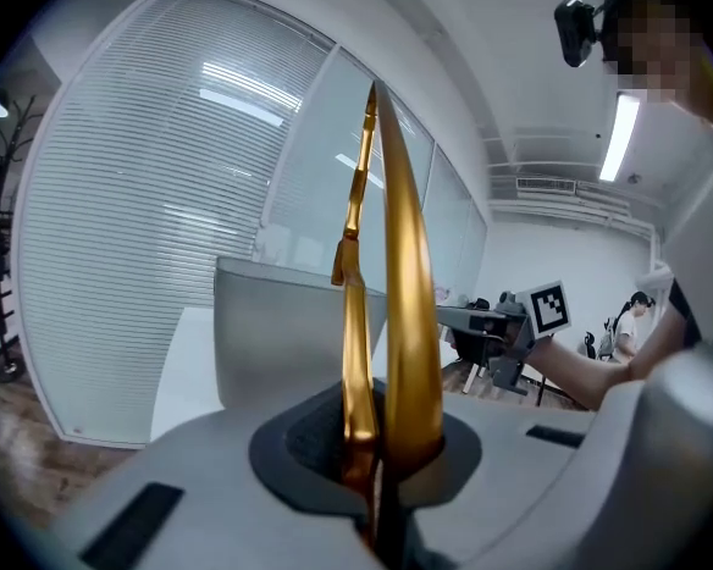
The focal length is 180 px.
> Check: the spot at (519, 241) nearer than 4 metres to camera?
yes
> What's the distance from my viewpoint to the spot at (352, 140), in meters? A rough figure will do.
Its depth is about 0.9 metres.
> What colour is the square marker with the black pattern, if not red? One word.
White
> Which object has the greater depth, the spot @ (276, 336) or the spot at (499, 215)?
Looks like the spot at (499, 215).
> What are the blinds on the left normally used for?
They are normally used to block light and give privacy.
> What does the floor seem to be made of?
The floor seems to be made of wood or a wood-look material.
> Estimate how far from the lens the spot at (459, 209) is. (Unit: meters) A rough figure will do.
The spot at (459, 209) sits about 1.9 metres away.
